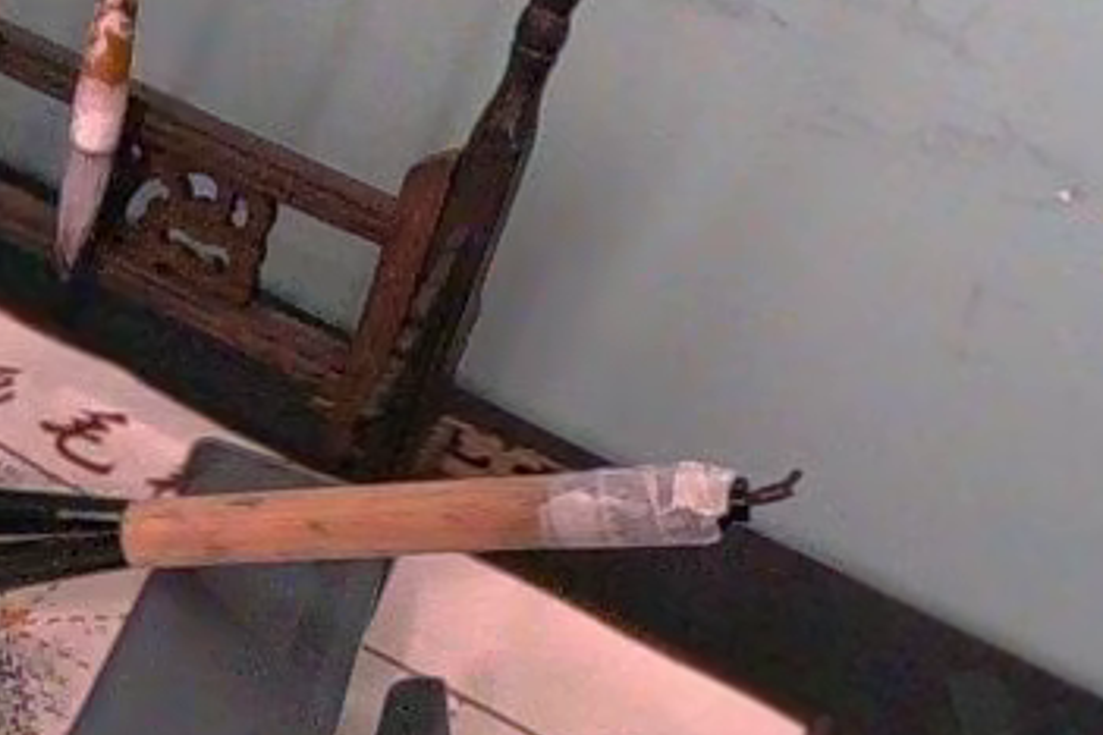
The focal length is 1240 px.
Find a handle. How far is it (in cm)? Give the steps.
Location: (652, 504)
Edge pixels: (123, 526), (738, 502)
Size in the image = sqrt((738 - 123)**2 + (526 - 502)**2) = 615 px
Actual size ~ 11.5 cm
Depth = focal length * actual size / size in the image = 1240 * 11.5 / 615 = 23.2 cm
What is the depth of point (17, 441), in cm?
34.6
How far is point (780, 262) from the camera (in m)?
0.417
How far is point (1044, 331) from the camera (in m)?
0.400
